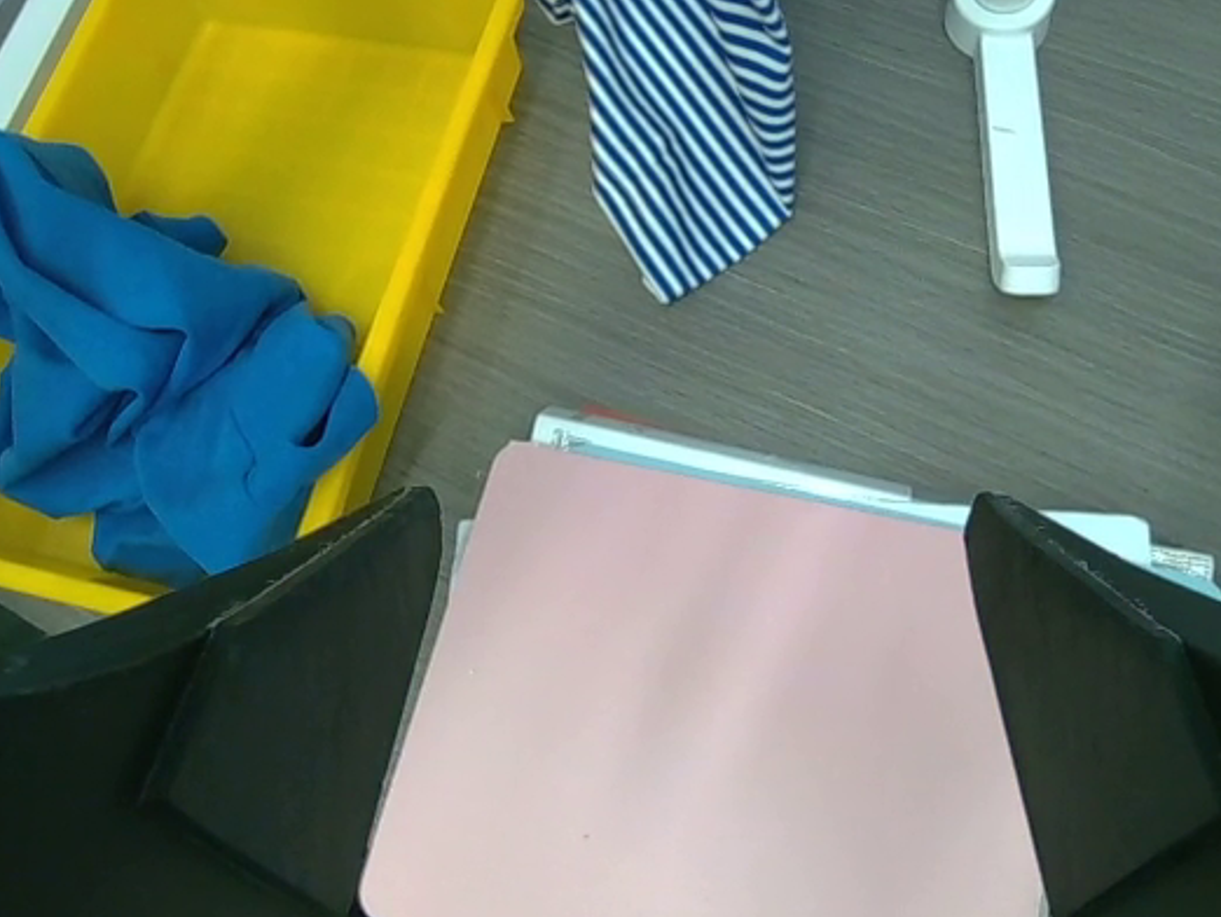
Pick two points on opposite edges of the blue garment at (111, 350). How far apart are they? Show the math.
Actual size ≈ 16.7 cm
Edge pixels: (7, 495), (206, 221)
Apparent size = √((206 − 7)² + (495 − 221)²) = 339 px
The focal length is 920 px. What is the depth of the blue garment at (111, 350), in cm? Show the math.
Depth = focal length × actual size / apparent size = 920 × 16.7 / 339 = 45.3 cm
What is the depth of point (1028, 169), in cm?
48.0
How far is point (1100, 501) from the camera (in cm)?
44.3
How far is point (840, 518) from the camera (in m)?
0.427
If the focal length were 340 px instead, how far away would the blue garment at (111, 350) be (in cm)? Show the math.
Depth = focal length × actual size / apparent size = 340 × 16.7 / 339 = 16.7 cm
